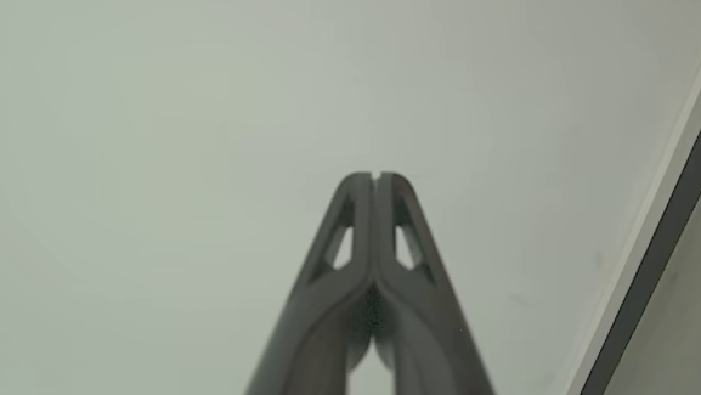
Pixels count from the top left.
[request] How far back from point (350, 5) is point (171, 263) along the optical axis? (in m) Number only.
[reply] 0.204
[request] How far back from point (13, 158) is point (214, 332) along the optical axis? (in m) Number only.
[reply] 0.175
[request] How far back from point (304, 227) is point (542, 326) along the optical axis? (in m) Number only.
[reply] 0.117
[request] How far off is point (527, 90) from whoever took this picture? (in m) Number only.
[reply] 0.660
[request] Could you tell me how far apart point (304, 227) and point (350, 5) really are? (in m) Number only.
[reply] 0.295
[request] What is the Euclidean distance between point (13, 158) and point (214, 332)? (in m) Number only.
[reply] 0.355
